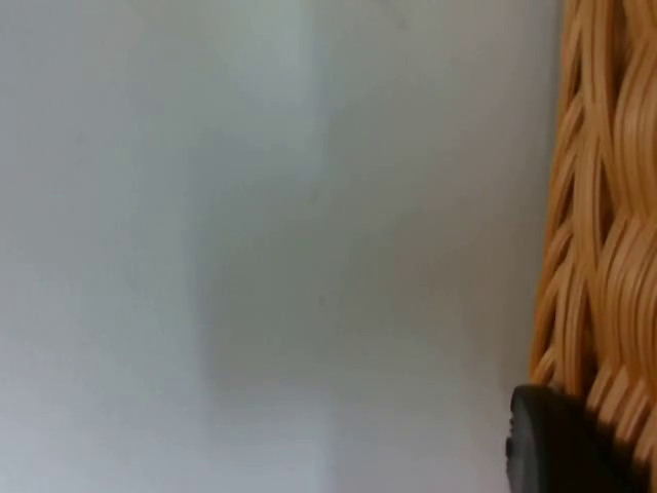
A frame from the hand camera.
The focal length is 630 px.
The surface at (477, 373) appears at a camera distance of 14.6 cm.
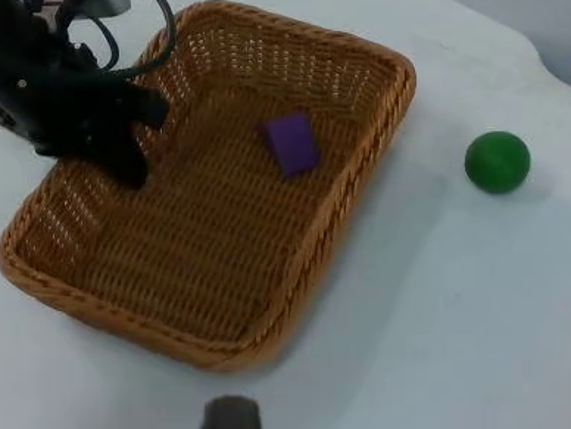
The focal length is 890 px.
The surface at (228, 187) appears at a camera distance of 67.3 cm.
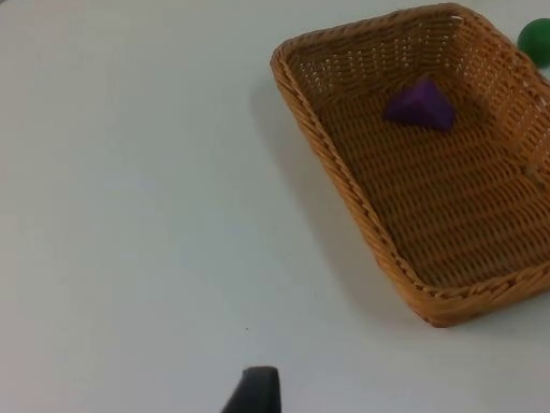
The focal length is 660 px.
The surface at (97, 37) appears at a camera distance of 72.5 cm.
